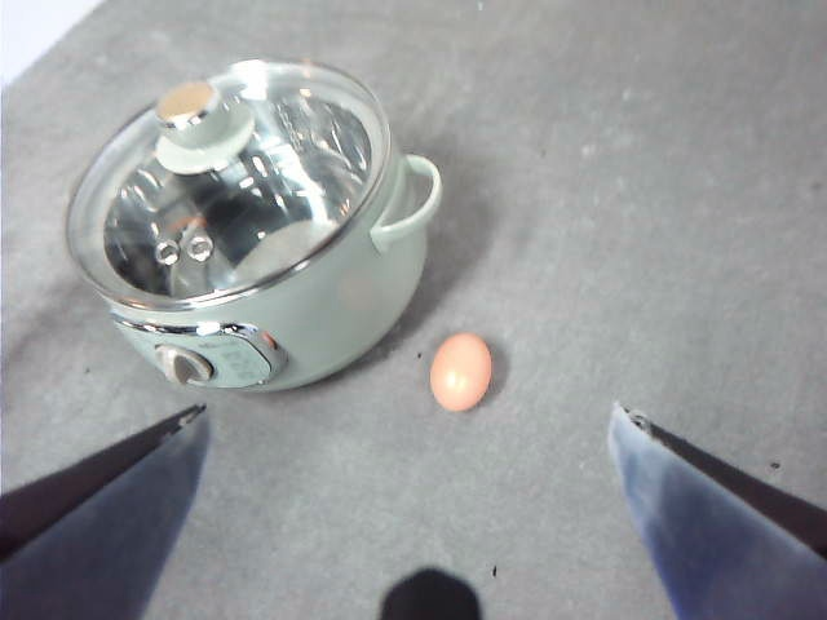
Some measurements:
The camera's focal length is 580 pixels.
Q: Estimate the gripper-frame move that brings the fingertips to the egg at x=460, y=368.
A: Right 2.6cm, down 11.2cm, forward 24.4cm.
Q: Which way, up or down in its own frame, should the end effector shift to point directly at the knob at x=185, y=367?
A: Down.
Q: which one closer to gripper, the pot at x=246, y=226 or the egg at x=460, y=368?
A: The egg.
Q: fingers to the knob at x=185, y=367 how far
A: 30.1cm.
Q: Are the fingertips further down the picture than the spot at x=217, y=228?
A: Yes.
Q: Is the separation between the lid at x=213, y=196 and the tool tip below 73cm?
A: Yes.
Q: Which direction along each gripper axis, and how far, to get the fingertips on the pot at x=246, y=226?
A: Left 15.5cm, down 4.6cm, forward 38.9cm.
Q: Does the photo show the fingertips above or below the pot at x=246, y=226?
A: Below.
